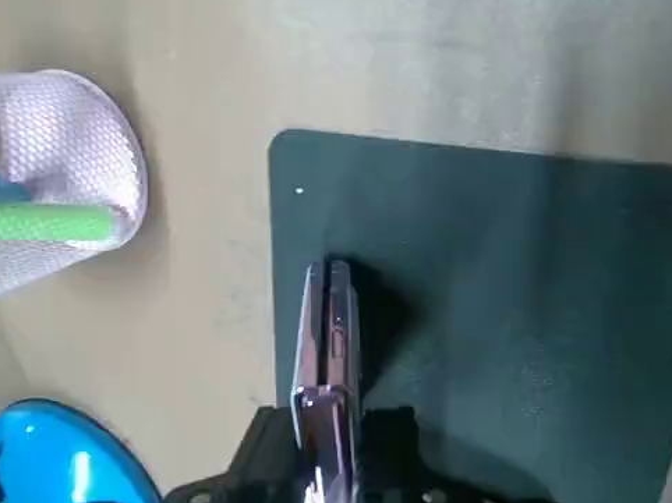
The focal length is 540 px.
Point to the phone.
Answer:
(326, 344)

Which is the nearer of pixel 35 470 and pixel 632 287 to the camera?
pixel 632 287

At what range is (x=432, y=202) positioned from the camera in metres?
0.192

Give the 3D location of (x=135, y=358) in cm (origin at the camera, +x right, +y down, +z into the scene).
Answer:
(-10.4, 5.6, 28.5)

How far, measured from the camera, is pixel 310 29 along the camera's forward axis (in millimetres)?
190

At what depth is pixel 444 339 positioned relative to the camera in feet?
0.682

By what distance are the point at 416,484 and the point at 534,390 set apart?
0.362ft

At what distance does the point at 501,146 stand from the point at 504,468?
0.132 m

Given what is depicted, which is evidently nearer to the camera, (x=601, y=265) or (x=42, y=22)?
(x=601, y=265)

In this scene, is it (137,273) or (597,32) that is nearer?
(597,32)

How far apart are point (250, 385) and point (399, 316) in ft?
0.291

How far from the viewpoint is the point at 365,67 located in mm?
186

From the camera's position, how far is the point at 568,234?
0.176 m

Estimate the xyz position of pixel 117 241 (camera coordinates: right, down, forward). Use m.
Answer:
(-0.098, -0.004, 0.249)

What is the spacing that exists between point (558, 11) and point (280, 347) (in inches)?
6.66

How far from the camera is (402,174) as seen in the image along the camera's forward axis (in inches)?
7.60

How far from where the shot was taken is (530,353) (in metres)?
0.195

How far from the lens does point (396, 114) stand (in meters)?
0.187
